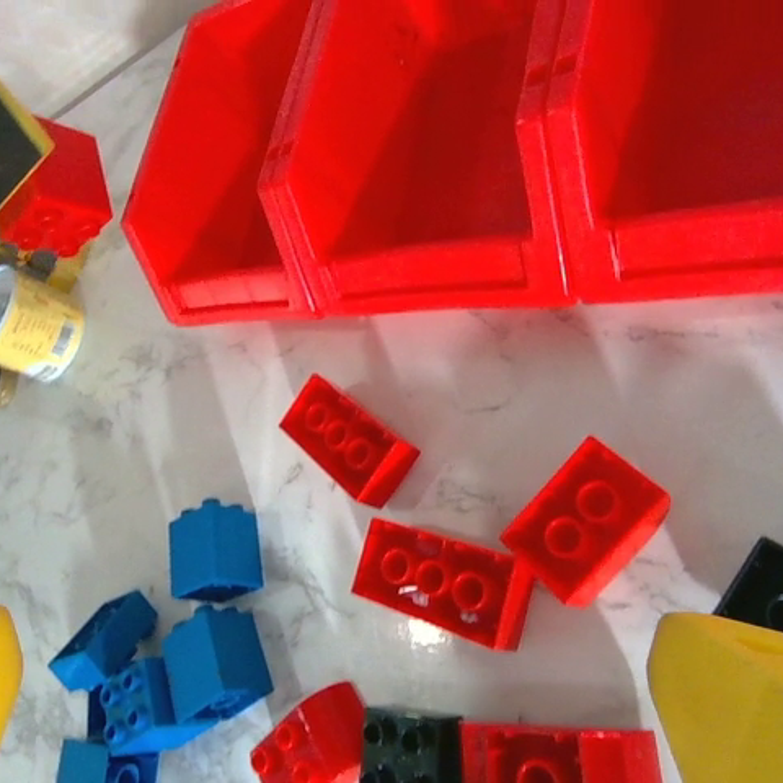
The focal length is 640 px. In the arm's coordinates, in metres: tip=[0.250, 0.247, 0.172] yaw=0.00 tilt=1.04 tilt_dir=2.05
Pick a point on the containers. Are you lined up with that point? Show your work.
Containers: at (413, 163)
Where the gripper would land if lowered vertically: (642, 675)
Error right in the image ≈ -0.061 m
Error up in the image ≈ 0.243 m
Image right, in the arm's axes = (cos(yaw), sin(yaw)) = (cos(0.00), sin(0.00)) = (1.000, 0.000)
Image up, in the arm's axes = (-sin(yaw), cos(yaw)) = (0.000, 1.000)
Move = error right × image right + error up × image up = -0.061 × (1.000, 0.000) + 0.243 × (0.000, 1.000) = (-0.061, 0.243) m
New position = tip + move = (0.250, 0.247) + (-0.061, 0.243) = (0.189, 0.490) m
Length of the move = √((-0.061)² + 0.243²) = 0.251 m
Lined up (within 0.02 m)? 0.251 ≥ 0.02, so no
